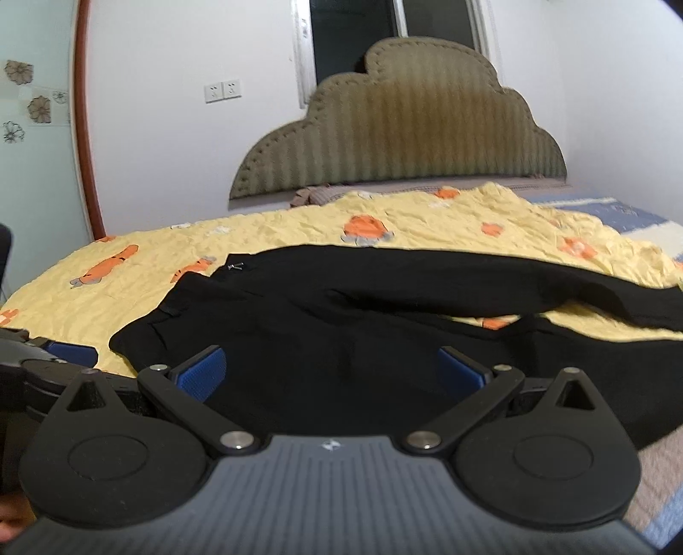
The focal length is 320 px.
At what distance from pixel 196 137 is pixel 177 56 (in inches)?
17.88

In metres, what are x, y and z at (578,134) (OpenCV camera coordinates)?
(1.694, -0.962, 1.552)

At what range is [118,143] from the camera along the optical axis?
122.8cm

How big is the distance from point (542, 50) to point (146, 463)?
251.5 cm

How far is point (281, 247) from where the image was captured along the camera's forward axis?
0.546 meters

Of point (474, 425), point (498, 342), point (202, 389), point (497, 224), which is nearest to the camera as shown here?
point (474, 425)

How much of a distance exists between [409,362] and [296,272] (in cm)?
22.0

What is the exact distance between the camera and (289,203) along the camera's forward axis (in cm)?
149.1

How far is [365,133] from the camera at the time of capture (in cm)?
141.7

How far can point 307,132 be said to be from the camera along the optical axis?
1369mm

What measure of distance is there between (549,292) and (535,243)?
0.234 metres

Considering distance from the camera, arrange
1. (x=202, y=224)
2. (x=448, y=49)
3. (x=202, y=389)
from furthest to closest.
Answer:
(x=448, y=49)
(x=202, y=224)
(x=202, y=389)

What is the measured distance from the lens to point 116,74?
1.089 metres

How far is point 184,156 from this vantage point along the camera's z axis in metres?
1.332

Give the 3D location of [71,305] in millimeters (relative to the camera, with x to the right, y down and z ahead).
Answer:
(-447, 54, 404)

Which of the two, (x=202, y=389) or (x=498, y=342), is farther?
(x=498, y=342)

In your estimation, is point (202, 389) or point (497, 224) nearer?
point (202, 389)

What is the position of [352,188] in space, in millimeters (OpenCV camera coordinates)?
(81, -358, 1309)

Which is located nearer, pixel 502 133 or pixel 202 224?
pixel 202 224

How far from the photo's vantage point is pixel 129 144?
1246 mm

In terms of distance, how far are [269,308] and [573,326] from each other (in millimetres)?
342

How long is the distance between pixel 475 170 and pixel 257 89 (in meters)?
1.233

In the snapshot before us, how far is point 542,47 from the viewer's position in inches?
54.64
